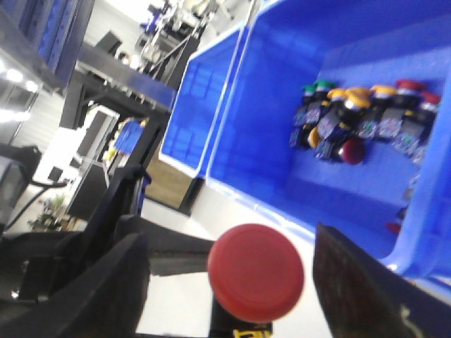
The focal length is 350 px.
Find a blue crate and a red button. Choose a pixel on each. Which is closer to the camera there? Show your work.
Blue crate: at (212, 67), depth ≈ 100.7 cm
Red button: at (256, 270), depth ≈ 13.4 cm
Compare the depths: 13.4 < 100.7
Closer to the camera: red button
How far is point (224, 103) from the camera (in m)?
0.659
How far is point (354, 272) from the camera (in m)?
0.085
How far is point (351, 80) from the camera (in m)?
0.585
